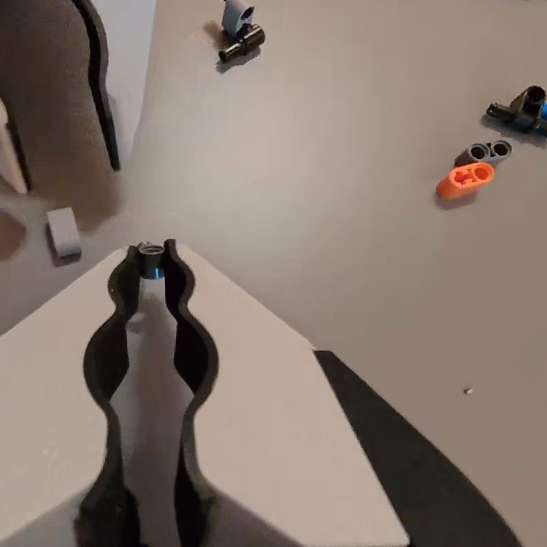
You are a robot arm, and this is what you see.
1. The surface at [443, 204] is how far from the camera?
~198 millimetres.
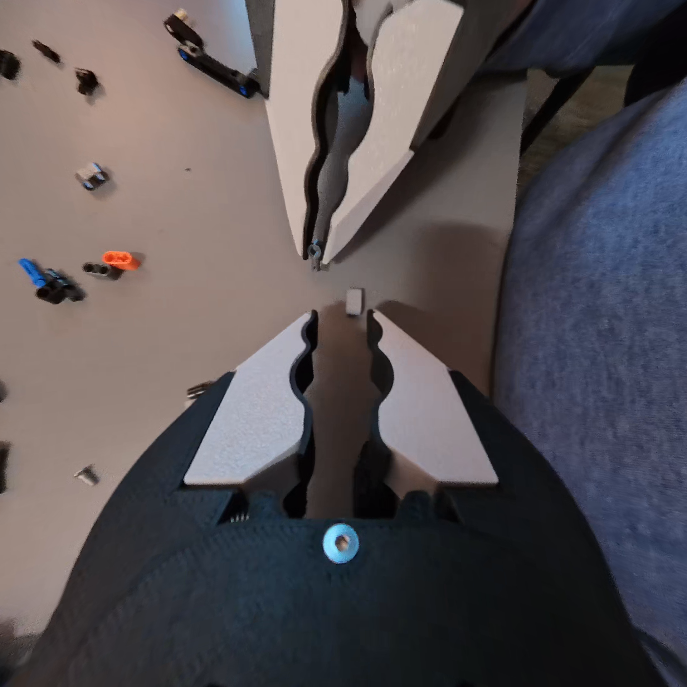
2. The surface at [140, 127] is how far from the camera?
~184 millimetres.
